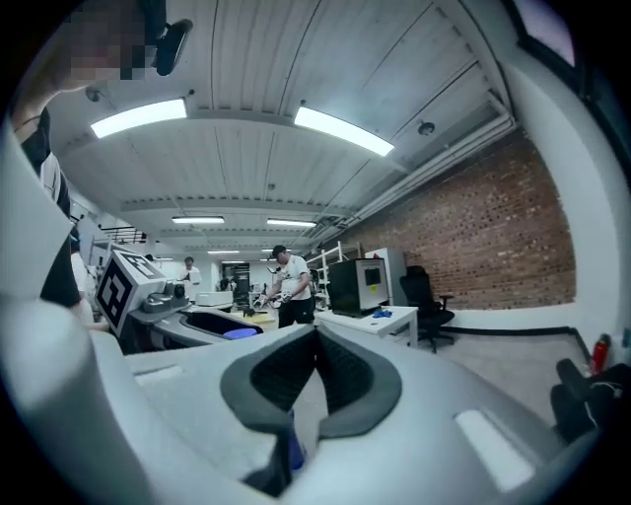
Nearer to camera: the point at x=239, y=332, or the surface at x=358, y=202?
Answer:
The point at x=239, y=332.
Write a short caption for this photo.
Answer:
Fisheye view of a busy workshop
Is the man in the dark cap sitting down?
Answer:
No, he's standing.
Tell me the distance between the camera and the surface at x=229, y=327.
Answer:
Roughly 0.17m.
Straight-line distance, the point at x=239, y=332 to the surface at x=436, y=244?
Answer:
Around 2.91m, point to point.
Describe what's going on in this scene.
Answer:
A wide fisheye view shows a large indoor workspace with a white ceiling, bright light panels and a brick wall on the right. A man in a cap and white T-shirt stands working in the middle, with other people further back and at the left edge. Near him are a white table with equipment on it and a black office chair, while pale gripper parts with dark, textured jaws fill the foreground.
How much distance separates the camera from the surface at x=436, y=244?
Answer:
The depth is 2.13m.
